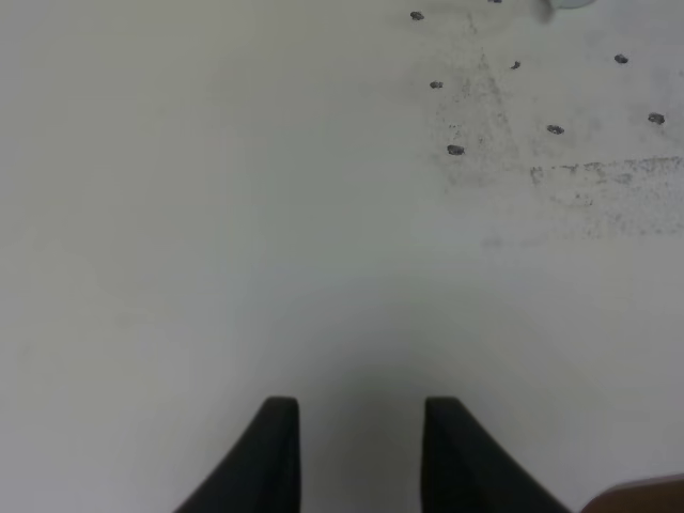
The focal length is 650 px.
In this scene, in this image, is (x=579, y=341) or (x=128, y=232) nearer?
(x=579, y=341)

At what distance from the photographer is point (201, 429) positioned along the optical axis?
336mm

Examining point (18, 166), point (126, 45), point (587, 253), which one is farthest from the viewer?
point (126, 45)

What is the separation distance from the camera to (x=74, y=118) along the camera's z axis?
46.2cm

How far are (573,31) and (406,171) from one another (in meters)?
0.182

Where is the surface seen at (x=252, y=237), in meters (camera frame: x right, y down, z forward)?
(-0.055, -0.010, 0.400)

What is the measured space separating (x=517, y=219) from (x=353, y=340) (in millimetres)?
129

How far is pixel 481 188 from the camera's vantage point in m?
0.414

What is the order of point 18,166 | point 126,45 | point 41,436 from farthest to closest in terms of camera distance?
point 126,45 → point 18,166 → point 41,436

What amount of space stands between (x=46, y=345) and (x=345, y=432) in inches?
6.88

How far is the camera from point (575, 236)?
391 mm

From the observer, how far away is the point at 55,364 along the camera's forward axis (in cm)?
35.9

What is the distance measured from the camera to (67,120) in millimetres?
461

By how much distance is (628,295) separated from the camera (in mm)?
368

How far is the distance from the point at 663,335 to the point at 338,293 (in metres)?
0.178

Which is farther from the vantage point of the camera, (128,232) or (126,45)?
(126,45)

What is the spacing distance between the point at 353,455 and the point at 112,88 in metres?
0.319

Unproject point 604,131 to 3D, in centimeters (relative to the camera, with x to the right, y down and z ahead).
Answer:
(17.4, -8.0, 43.5)

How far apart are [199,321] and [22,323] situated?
10.1 cm

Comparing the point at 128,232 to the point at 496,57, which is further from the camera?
the point at 496,57

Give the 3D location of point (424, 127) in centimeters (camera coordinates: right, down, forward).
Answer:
(5.7, -8.6, 44.4)

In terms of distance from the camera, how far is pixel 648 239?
387mm

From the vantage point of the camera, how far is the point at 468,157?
16.87 inches
